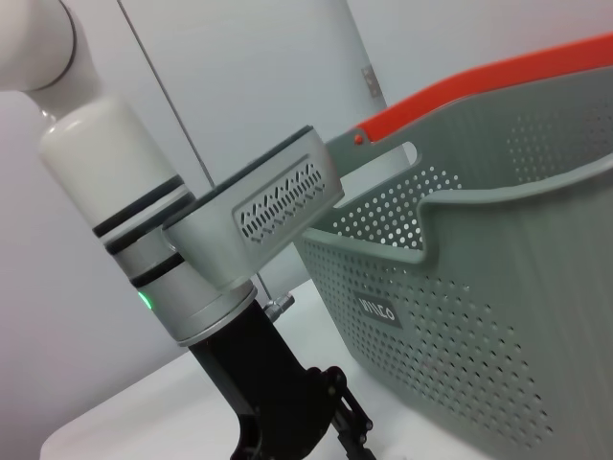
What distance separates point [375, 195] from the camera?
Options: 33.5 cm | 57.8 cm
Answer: 57.8 cm
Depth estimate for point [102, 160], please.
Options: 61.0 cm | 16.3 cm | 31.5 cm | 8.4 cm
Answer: 31.5 cm
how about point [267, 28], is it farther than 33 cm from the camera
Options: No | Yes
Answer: Yes
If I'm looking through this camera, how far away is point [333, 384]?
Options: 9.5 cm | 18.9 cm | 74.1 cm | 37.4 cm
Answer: 37.4 cm
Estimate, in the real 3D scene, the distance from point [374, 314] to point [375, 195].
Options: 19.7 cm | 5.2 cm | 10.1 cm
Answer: 19.7 cm
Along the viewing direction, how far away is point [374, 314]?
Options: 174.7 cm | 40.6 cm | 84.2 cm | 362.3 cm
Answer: 40.6 cm
